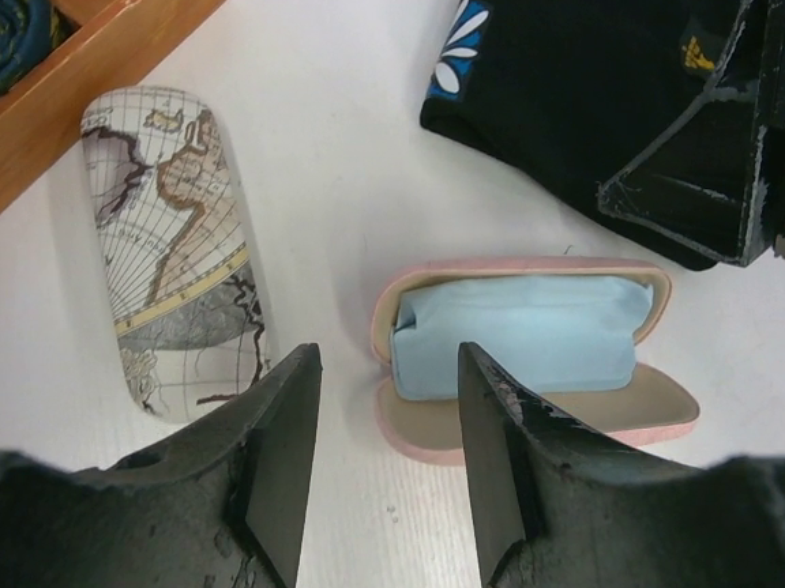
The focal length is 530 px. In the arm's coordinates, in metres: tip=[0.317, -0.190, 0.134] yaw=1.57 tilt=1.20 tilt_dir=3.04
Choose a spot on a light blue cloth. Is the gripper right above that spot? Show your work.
Light blue cloth: pixel (558, 331)
Where the gripper would land: (330, 398)
Error right in the picture ≈ 0.113 m
Error up in the picture ≈ 0.033 m
Picture right, in the arm's axes = (cos(yaw), sin(yaw)) = (cos(1.57), sin(1.57)) = (0.001, 1.000)
Picture up, in the arm's axes = (-sin(yaw), cos(yaw)) = (-1.000, 0.001)
Move = error right · picture right + error up · picture up = 0.113 · (0.001, 1.000) + 0.033 · (-1.000, 0.001) = (-0.033, 0.113) m
New position = tip + move = (0.317, -0.190) + (-0.033, 0.113) = (0.284, -0.077) m
Length of the move = √((-0.033)² + 0.113²) = 0.118 m
Lined up (within 0.02 m)? 0.118 ≥ 0.02, so no
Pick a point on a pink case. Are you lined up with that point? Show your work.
Pink case: pixel (652, 410)
Where the gripper would land: (330, 398)
Error right in the picture ≈ 0.148 m
Error up in the picture ≈ -0.008 m
Picture right, in the arm's axes = (cos(yaw), sin(yaw)) = (cos(1.57), sin(1.57)) = (0.001, 1.000)
Picture up, in the arm's axes = (-sin(yaw), cos(yaw)) = (-1.000, 0.001)
Move = error right · picture right + error up · picture up = 0.148 · (0.001, 1.000) + (-0.008) · (-1.000, 0.001) = (0.008, 0.148) m
New position = tip + move = (0.317, -0.190) + (0.008, 0.148) = (0.325, -0.042) m
Length of the move = √(0.008² + 0.148²) = 0.148 m
Lined up (within 0.02 m)? 0.148 ≥ 0.02, so no
